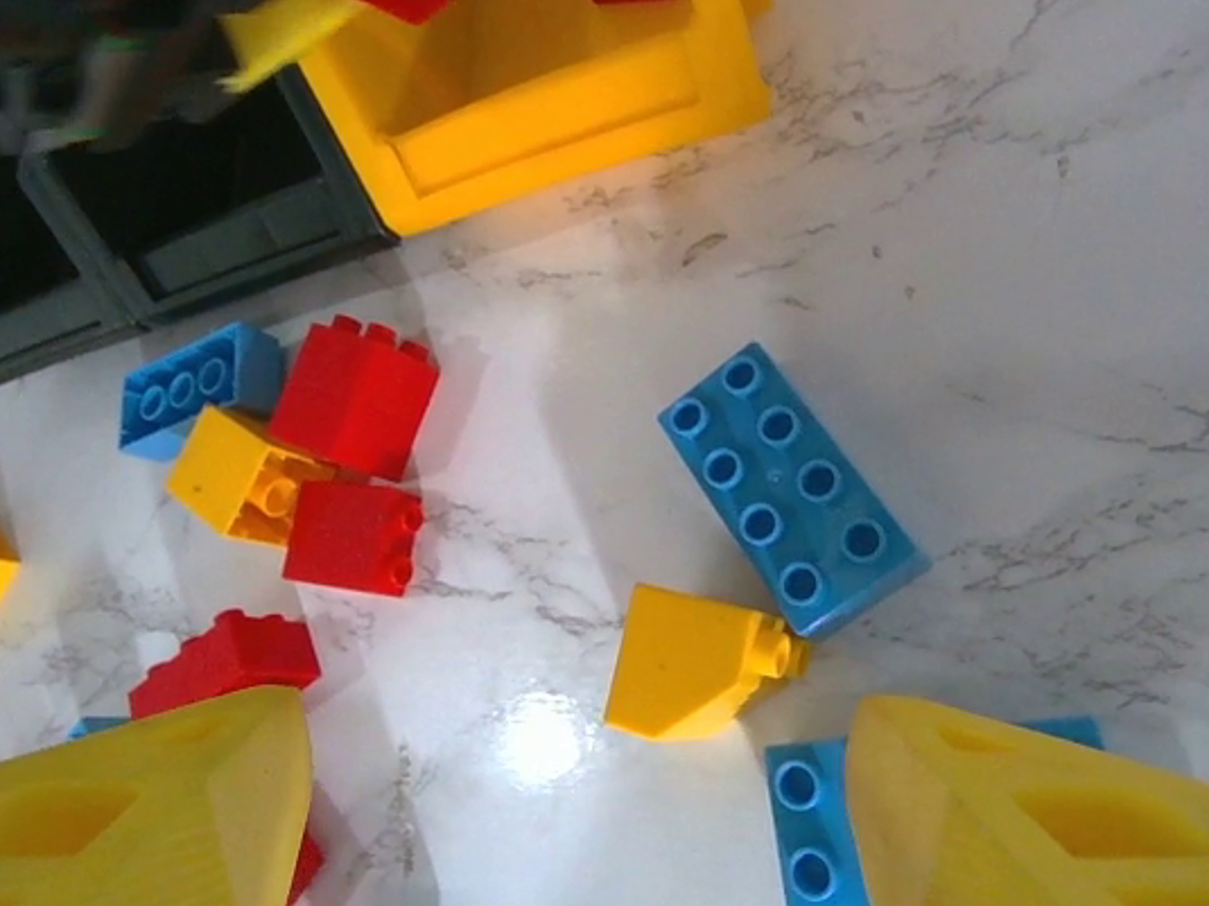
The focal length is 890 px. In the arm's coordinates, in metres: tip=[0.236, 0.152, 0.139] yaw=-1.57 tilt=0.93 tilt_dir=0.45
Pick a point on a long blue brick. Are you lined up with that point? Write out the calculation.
Long blue brick: pixel (792, 500)
Where the gripper would land, going straight down: (872, 746)
Gap right in the image ≈ -0.007 m
Gap up in the image ≈ 0.051 m
Image right, in the arm's axes = (cos(yaw), sin(yaw)) = (cos(-1.57), sin(-1.57)) = (0.001, -1.000)
Image up, in the arm's axes = (-sin(yaw), cos(yaw)) = (1.000, 0.001)
Move = gap right × image right + gap up × image up = -0.007 × (0.001, -1.000) + 0.051 × (1.000, 0.001) = (0.051, 0.007) m
New position = tip + move = (0.236, 0.152) + (0.051, 0.007) = (0.287, 0.159) m
Length of the move = √(0.051² + 0.007²) = 0.051 m
Lined up (within 0.02 m)? 0.051 ≥ 0.02, so no
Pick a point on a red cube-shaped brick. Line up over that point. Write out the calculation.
Red cube-shaped brick: pixel (360, 387)
Where the gripper would land, going straight down: (872, 746)
Gap right in the image ≈ -0.128 m
Gap up in the image ≈ 0.098 m
Image right, in the arm's axes = (cos(yaw), sin(yaw)) = (cos(-1.57), sin(-1.57)) = (0.001, -1.000)
Image up, in the arm's axes = (-sin(yaw), cos(yaw)) = (1.000, 0.001)
Move = gap right × image right + gap up × image up = -0.128 × (0.001, -1.000) + 0.098 × (1.000, 0.001) = (0.098, 0.128) m
New position = tip + move = (0.236, 0.152) + (0.098, 0.128) = (0.334, 0.280) m
Length of the move = √(0.098² + 0.128²) = 0.161 m
Lined up already (within 0.02 m)? 0.161 ≥ 0.02, so no
